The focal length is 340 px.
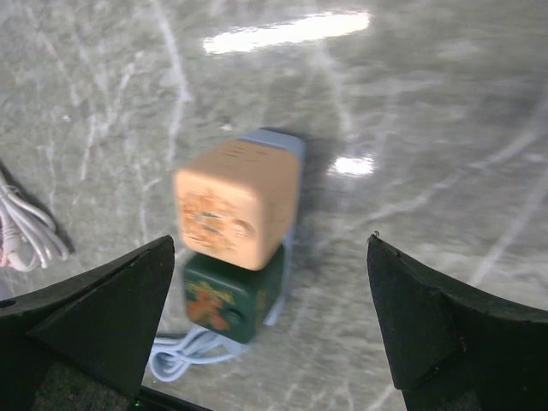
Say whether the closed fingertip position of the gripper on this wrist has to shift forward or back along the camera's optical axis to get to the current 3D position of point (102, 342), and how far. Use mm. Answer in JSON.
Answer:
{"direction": "back", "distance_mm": 57}

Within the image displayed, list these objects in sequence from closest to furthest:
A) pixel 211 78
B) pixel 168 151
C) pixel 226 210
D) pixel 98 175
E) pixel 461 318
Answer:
pixel 461 318
pixel 226 210
pixel 211 78
pixel 168 151
pixel 98 175

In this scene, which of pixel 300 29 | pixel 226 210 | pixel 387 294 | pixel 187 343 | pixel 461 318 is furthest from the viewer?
pixel 187 343

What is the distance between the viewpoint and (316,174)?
0.814 ft

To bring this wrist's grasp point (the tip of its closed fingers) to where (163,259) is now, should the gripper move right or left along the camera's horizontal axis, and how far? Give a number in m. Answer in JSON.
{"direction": "left", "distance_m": 0.042}

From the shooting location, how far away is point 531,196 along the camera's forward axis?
0.658 feet

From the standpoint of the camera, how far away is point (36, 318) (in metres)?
0.068

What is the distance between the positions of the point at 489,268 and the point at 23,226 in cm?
47.1

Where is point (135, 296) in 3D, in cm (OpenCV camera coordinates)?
(-4.8, 3.1, 11.2)

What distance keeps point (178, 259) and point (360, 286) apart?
7.47 inches

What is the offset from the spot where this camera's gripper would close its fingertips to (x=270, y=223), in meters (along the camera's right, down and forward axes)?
(0.000, -0.007, 0.038)

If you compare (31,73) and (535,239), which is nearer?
(535,239)

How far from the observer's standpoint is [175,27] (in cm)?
23.7

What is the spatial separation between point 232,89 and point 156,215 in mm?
160

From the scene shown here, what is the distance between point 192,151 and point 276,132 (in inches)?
3.18

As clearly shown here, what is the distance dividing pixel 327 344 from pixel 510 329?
29.7 cm

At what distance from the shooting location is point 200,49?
23.8 centimetres

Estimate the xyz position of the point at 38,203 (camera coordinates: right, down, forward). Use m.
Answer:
(-0.296, -0.001, 0.408)

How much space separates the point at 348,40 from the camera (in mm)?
200

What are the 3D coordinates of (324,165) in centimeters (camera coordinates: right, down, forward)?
(3.1, -2.8, 24.3)

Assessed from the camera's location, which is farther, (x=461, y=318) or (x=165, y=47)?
(x=165, y=47)

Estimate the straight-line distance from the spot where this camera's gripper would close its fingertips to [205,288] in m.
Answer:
0.091

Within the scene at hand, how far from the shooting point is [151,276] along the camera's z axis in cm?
12.5

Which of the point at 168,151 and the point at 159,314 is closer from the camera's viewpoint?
the point at 159,314

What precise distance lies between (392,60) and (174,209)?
228 mm

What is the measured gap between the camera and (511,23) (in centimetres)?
16.8

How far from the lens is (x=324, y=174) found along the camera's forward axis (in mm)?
246
